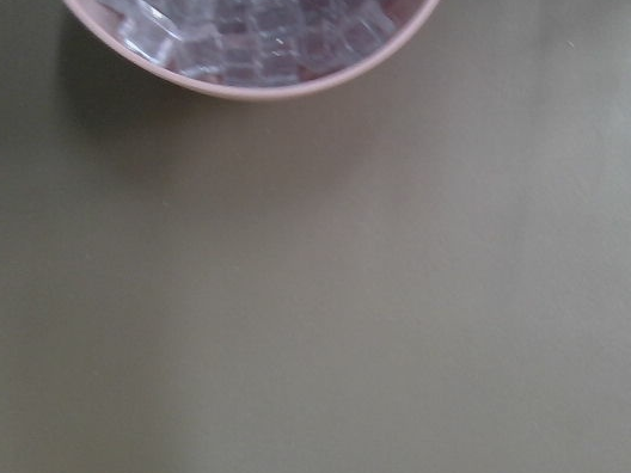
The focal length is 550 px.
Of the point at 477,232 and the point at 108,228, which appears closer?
the point at 108,228

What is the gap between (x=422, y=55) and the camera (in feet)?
1.174

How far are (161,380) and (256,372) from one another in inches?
2.22

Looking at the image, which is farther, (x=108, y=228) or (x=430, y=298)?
(x=430, y=298)

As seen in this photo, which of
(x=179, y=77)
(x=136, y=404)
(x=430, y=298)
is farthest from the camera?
(x=430, y=298)

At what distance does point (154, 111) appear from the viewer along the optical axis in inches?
13.34

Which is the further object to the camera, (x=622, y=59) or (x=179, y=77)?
(x=622, y=59)

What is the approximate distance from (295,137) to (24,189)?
16.2 cm

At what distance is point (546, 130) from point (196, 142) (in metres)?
0.230

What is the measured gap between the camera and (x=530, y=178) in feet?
1.198

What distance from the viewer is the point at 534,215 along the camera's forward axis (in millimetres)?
365

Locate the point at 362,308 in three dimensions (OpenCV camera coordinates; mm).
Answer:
(30, 46, 351)

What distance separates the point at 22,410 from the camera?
0.327 meters

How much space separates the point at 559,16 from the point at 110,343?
36.0 cm

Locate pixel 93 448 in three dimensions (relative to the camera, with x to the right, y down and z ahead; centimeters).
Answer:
(-13.1, 12.6, 33.1)

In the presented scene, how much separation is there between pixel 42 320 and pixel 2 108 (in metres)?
0.126

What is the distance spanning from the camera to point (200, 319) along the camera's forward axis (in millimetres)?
339

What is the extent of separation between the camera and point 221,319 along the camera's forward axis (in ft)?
1.117

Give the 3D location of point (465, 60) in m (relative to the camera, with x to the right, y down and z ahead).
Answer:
(0.099, -0.116, 0.362)

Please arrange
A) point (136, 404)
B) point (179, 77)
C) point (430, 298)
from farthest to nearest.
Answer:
point (430, 298) → point (136, 404) → point (179, 77)

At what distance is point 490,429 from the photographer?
359 mm

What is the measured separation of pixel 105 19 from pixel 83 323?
17.4cm

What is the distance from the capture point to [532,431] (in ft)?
1.188
